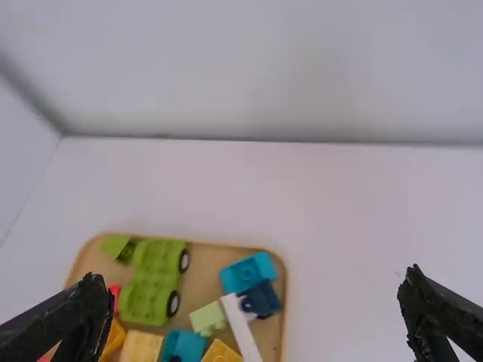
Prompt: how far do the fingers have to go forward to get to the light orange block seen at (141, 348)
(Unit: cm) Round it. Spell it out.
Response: twelve centimetres

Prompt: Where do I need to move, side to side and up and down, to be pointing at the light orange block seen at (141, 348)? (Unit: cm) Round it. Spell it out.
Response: eleven centimetres to the left / twenty-one centimetres down

